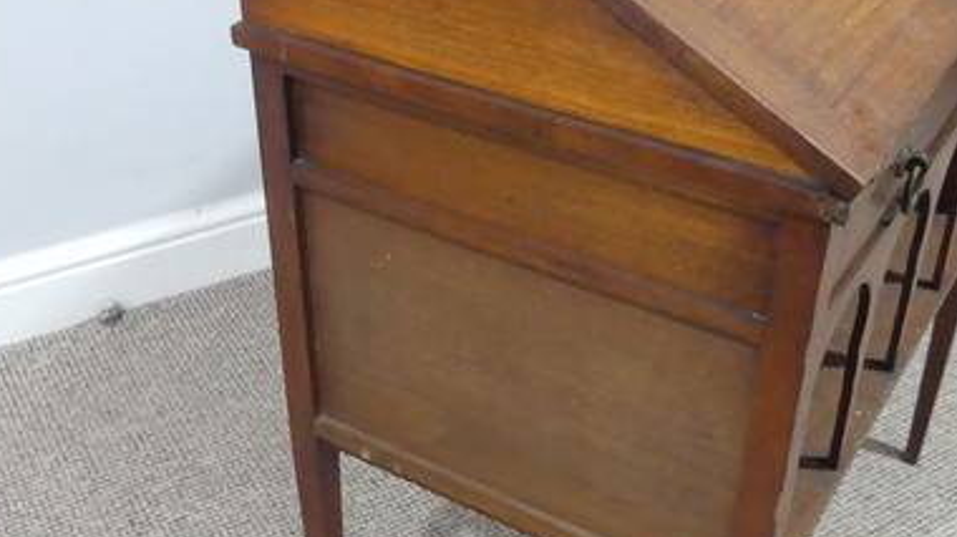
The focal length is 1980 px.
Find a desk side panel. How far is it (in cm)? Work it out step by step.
Pixel: (527, 394)
Edge pixels: (311, 273), (729, 505)
Apparent size = √((729 - 311)² + (505 - 273)²) = 478 px
True size ≈ 43.2 cm
Depth = focal length × true size / apparent size = 1980 × 43.2 / 478 = 178.9 cm
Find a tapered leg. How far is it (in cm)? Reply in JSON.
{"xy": [759, 525], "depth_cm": 168.6}
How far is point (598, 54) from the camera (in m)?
1.53
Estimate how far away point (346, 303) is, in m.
1.86
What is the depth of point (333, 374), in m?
1.93
